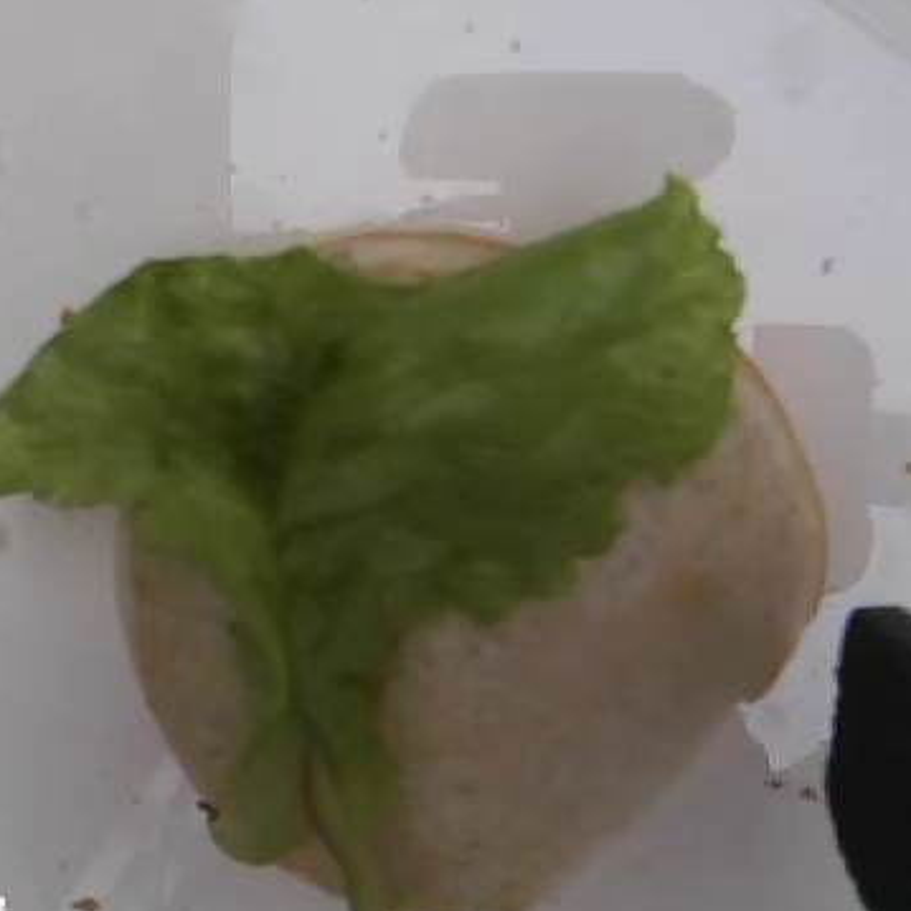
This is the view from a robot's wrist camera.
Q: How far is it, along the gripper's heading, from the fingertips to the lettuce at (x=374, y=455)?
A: 2.0 centimetres
